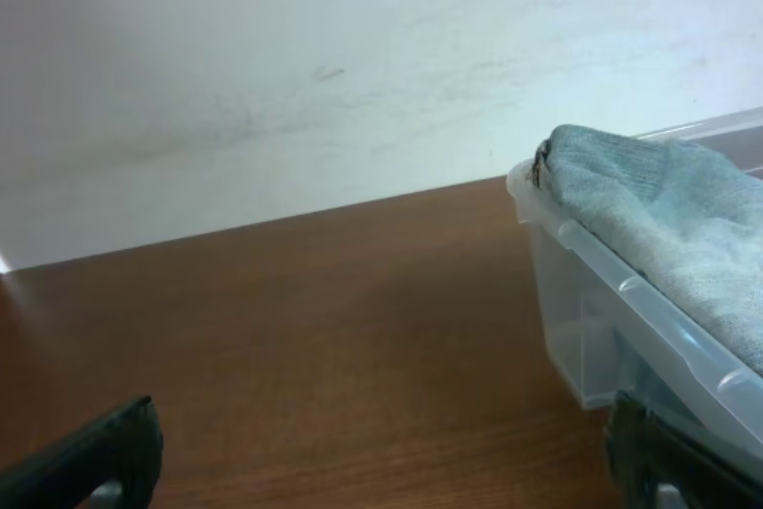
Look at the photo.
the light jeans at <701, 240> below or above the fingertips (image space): above
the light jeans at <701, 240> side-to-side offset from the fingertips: 5 inches right
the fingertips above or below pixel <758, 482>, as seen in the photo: above
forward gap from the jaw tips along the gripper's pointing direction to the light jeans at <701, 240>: 4 inches
